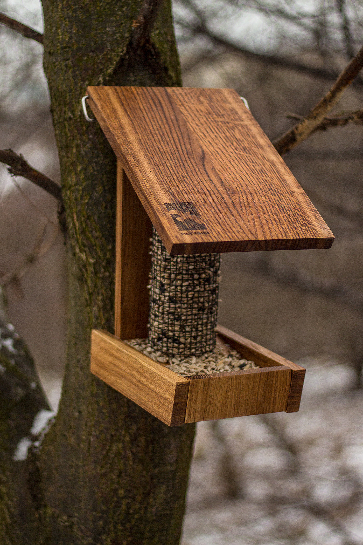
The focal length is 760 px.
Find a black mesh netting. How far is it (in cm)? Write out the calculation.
Position in the image: (183, 301)
Edge pixels: (154, 229), (185, 356)
Span in the image = √((185 − 154)² + (356 − 229)²) = 131 px
Physical span ≈ 14.8 cm
Depth = focal length × physical span ÷ span in the image = 760 × 14.8 ÷ 131 = 85.9 cm
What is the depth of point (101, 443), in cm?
96.3
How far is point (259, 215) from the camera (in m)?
0.740
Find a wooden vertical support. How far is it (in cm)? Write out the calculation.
Position in the image: (131, 262)
Edge pixels: (118, 162), (133, 337)
Span in the image = √((133 − 118)² + (337 − 162)²) = 176 px
Physical span ≈ 20.6 cm
Depth = focal length × physical span ÷ span in the image = 760 × 20.6 ÷ 176 = 89.0 cm
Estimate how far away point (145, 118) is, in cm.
81.1
